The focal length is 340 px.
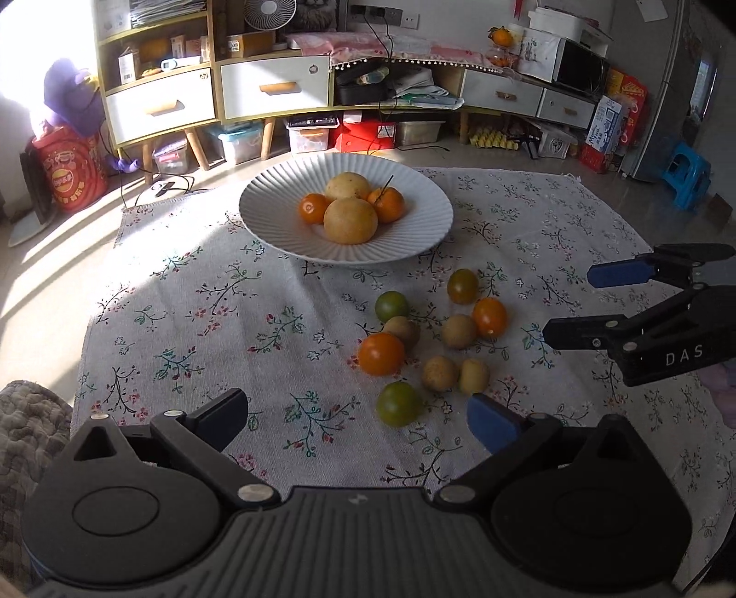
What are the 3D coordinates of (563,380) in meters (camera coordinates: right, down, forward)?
(0.162, 0.052, 0.231)

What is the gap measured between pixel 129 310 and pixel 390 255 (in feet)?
0.737

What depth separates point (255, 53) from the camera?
79.3 centimetres

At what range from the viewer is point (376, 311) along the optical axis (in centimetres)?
25.6

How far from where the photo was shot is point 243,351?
0.232m

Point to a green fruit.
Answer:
(399, 404)

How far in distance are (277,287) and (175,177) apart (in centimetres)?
104.2

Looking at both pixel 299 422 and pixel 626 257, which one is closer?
pixel 299 422

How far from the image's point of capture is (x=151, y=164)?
94.6cm

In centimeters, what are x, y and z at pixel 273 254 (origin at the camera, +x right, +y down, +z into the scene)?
(-7.5, -5.3, 29.5)

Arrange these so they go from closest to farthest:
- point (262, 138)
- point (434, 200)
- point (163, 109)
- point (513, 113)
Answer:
point (434, 200) → point (163, 109) → point (262, 138) → point (513, 113)

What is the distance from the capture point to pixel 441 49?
96.6cm

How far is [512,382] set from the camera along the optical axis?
0.234m

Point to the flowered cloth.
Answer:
[230, 295]

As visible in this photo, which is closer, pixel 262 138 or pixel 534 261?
pixel 534 261

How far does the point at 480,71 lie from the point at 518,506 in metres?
1.446

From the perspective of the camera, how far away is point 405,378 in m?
0.230

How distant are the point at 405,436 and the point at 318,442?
5.5 centimetres

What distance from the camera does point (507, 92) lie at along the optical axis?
1.104 m
